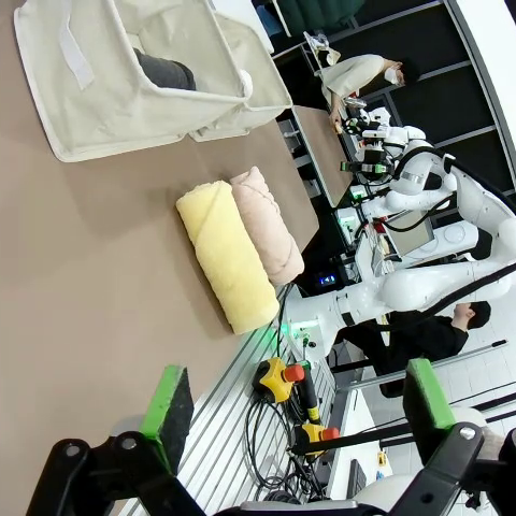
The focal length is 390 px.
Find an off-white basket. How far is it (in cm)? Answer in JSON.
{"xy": [90, 108], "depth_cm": 32.3}
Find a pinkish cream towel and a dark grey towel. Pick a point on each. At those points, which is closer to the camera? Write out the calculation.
Pinkish cream towel: at (269, 225), depth ≈ 67.5 cm
Dark grey towel: at (166, 73), depth ≈ 45.3 cm
Comparison: 45.3 < 67.5
Closer: dark grey towel
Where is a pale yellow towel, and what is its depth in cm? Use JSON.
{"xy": [227, 253], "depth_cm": 51.9}
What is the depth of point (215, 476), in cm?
61.1
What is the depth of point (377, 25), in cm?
379.0
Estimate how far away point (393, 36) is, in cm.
378.8
